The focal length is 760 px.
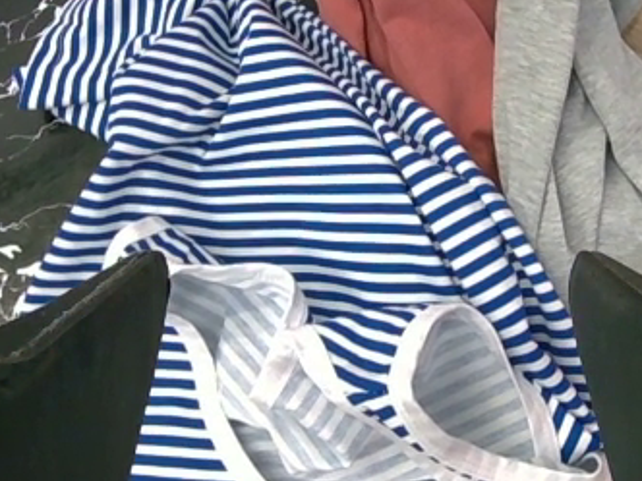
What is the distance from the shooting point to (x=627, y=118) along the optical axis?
374 mm

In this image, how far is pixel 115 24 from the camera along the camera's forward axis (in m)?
0.451

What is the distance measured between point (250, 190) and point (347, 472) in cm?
14.8

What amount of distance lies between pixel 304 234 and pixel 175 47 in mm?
132

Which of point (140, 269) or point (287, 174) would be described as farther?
point (287, 174)

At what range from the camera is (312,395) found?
1.112ft

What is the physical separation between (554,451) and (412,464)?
0.066 meters

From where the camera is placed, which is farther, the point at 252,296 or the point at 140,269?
the point at 252,296

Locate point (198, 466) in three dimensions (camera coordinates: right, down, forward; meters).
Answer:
(-0.059, 0.110, 0.386)

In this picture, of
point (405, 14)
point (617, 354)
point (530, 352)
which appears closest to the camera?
point (617, 354)

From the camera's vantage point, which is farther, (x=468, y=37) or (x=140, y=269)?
(x=468, y=37)

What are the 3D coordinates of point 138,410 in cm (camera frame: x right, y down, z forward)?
(-3.2, 2.9, 13.7)

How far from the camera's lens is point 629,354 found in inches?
4.57

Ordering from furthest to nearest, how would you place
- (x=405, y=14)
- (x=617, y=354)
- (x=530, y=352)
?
(x=405, y=14), (x=530, y=352), (x=617, y=354)

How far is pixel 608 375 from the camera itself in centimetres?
12.6

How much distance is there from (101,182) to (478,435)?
0.746 ft

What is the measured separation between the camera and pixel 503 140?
373mm

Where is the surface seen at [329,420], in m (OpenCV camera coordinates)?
(0.004, 0.077, 0.337)

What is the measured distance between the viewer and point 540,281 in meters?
0.352

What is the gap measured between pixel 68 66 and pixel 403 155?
220 millimetres

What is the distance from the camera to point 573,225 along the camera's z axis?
0.364 m

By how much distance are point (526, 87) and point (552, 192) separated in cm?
5.3

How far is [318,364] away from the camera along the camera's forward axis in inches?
13.42
